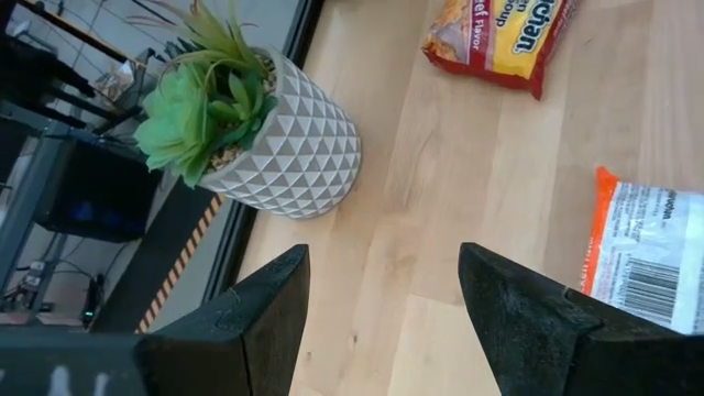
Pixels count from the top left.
Getting the red-and-yellow Maruchan packet at x=492, y=39 to the orange-white packet at x=641, y=275 means moving it which way on screen, right or left?
(a) right (b) left
a
Will moving the gripper forward by 1 inch overshoot the orange-white packet at x=641, y=275 at the fingertips?
(a) Yes (b) No
b
Picture-wise, does getting the red-and-yellow Maruchan packet at x=492, y=39 to the orange-white packet at x=641, y=275 require moving it down or up?
(a) down (b) up
a
Does the gripper overshoot the red-and-yellow Maruchan packet at x=492, y=39 with its fingertips when it advances 5 inches in its pointing direction?
(a) Yes (b) No
b
